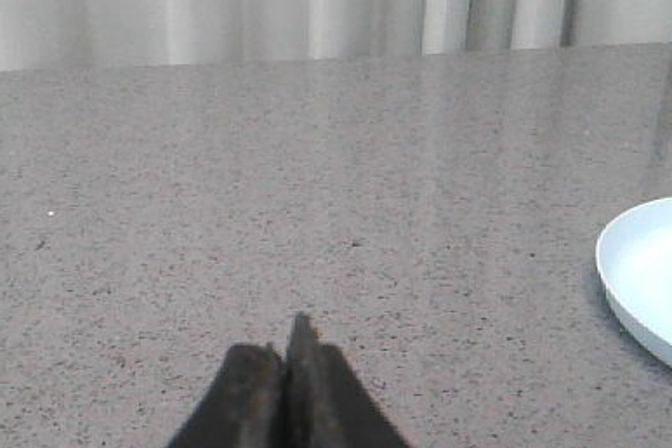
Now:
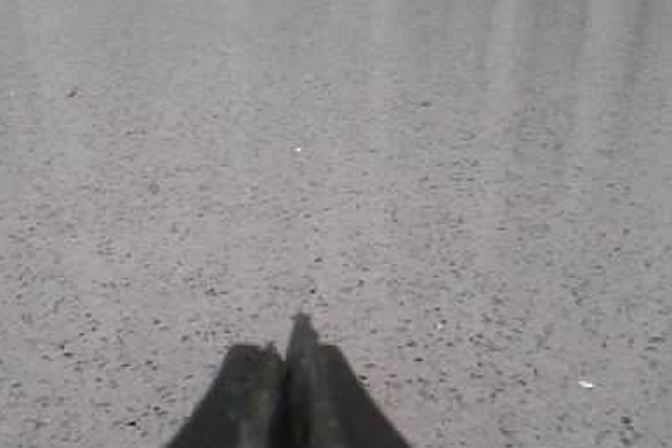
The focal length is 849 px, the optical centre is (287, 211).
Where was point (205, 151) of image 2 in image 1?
[163, 311]
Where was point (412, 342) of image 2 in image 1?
out of view
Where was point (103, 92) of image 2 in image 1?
[68, 240]
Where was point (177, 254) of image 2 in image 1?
[144, 438]
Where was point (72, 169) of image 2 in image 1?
[46, 340]
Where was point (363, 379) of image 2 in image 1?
out of view
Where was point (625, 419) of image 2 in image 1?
out of view
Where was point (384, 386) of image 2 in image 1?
out of view
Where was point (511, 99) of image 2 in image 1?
[430, 232]
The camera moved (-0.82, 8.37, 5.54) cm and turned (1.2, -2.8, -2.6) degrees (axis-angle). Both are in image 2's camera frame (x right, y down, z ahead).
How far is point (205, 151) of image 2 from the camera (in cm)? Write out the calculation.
In image 1: (163, 311)
Lens distortion: small
With the camera's turn undone = (163, 311) rotated by (-1.2, 2.8, 2.6) degrees = (200, 324)
Shift in y = 324 - 151 = 173 px
Pixels from centre = 324 - 211 = 113 px
Depth = (focal length * move down - pixels from centre * move ahead) / shift = (849 * 8.37 - 113 * 5.54) / 173 = (7106.13 - 626.02) / 173 = 6480.11 / 173 = 37.5 cm
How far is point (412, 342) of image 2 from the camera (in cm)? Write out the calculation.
In image 1: out of view, so can't triangulate
Depth ~ 25.1 cm
